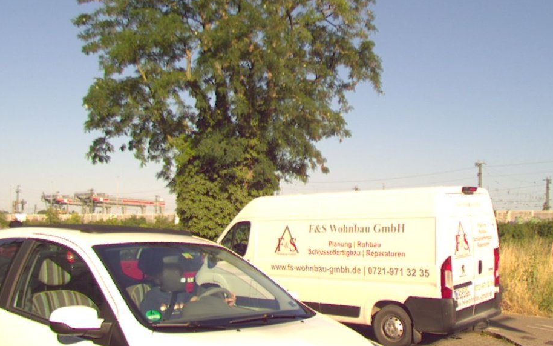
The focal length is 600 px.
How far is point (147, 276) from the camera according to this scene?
164 inches

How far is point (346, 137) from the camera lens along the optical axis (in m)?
22.2

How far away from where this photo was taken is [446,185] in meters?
9.37

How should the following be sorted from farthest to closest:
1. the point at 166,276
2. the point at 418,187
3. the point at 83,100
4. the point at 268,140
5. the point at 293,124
1. the point at 293,124
2. the point at 268,140
3. the point at 83,100
4. the point at 418,187
5. the point at 166,276

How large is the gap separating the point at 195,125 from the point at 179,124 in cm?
281

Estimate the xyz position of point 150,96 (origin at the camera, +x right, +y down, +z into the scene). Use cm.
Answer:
(-434, -256, 2089)

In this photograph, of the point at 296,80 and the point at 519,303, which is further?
the point at 296,80

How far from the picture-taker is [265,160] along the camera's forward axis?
2159 centimetres

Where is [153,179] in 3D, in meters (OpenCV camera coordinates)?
(-5.21, 0.25, 25.64)

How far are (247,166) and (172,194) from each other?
5430mm

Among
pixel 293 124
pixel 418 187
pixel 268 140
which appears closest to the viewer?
pixel 418 187

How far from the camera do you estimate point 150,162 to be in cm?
2507

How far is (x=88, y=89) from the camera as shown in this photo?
2043cm

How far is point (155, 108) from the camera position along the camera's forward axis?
63.8 ft

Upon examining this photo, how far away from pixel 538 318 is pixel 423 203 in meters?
4.69

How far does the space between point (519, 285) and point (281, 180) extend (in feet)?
37.9

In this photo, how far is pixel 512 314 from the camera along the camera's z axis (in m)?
12.0

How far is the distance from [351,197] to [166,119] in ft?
47.4

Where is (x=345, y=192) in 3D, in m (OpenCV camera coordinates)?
(1.14, 0.31, 9.97)

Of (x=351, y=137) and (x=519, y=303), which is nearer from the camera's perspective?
(x=519, y=303)

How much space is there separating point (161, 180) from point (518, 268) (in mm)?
15850

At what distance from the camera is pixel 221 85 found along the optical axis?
2242cm

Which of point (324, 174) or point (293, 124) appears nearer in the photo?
point (324, 174)
